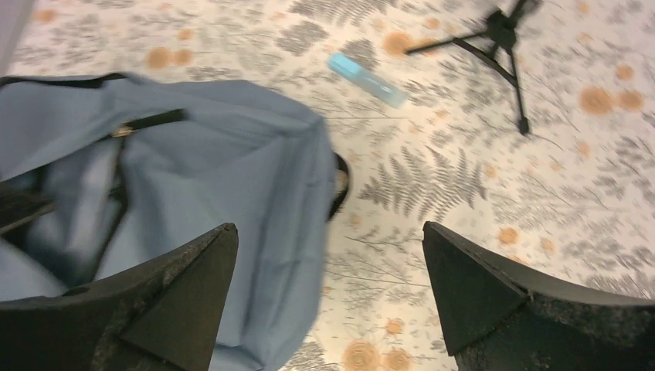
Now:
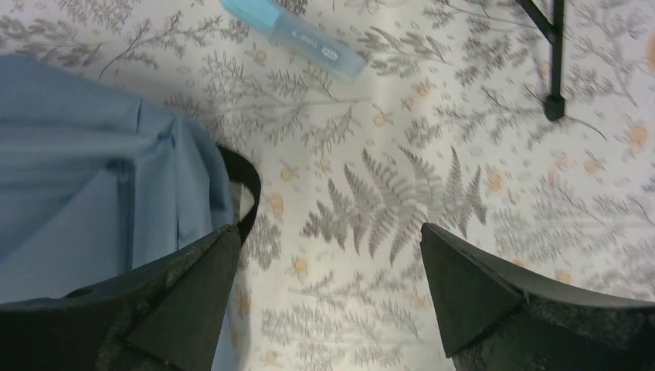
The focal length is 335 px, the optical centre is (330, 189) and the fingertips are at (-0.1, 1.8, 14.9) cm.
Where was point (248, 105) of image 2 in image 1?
[333, 117]
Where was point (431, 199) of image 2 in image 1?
[447, 179]
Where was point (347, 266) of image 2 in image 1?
[389, 222]
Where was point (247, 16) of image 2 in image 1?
[341, 69]
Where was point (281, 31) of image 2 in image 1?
[359, 76]
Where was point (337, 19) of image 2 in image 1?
[391, 75]
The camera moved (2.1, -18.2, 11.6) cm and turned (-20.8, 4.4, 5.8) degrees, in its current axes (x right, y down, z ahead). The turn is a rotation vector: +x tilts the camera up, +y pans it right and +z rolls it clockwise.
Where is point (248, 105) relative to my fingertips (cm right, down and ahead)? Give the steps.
Same point in image 1: (333, 117)
Lens distortion: small
With the camera's turn undone = (333, 117) rotated by (20.8, -4.4, -5.8) degrees = (290, -27)
Parallax in y = -27 - 105 = -132 px
Pixels from centre = -27 - 189 = -216 px
Depth = (focal length * move down - pixels from centre * move ahead) / parallax = (335 * (-18.2) - (-216) * 11.6) / (-132) = (-6097 - (-2505.6)) / (-132) = -3591.4 / (-132) = 27.2 cm
Right of the camera = (x - centre x) * depth / focal length = (248 - 330) * 27.2 / 335 = -6.7 cm
Down from the camera = (y - centre y) * depth / focal length = (105 - 189) * 27.2 / 335 = -6.8 cm
Offset = (right, down, depth) - fingertips = (-6.7, -6.8, 27.2) - (-0.1, 1.8, 14.9) = (-6.6, -8.6, 12.3) cm
Between the fingers? no
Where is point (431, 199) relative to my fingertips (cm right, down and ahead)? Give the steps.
Same point in image 1: (447, 179)
Lens distortion: small
With the camera's turn undone = (447, 179) rotated by (20.8, -4.4, -5.8) degrees = (419, 40)
Parallax in y = 40 - 199 = -159 px
Pixels from centre = 40 - 189 = -149 px
Depth = (focal length * move down - pixels from centre * move ahead) / parallax = (335 * (-18.2) - (-149) * 11.6) / (-159) = (-6097 - (-1728.4)) / (-159) = -4368.6 / (-159) = 27.5 cm
Right of the camera = (x - centre x) * depth / focal length = (431 - 330) * 27.5 / 335 = 8.3 cm
Down from the camera = (y - centre y) * depth / focal length = (199 - 189) * 27.5 / 335 = 0.8 cm
Offset = (right, down, depth) - fingertips = (8.3, 0.8, 27.5) - (-0.1, 1.8, 14.9) = (8.4, -1.0, 12.6) cm
Between the fingers? no
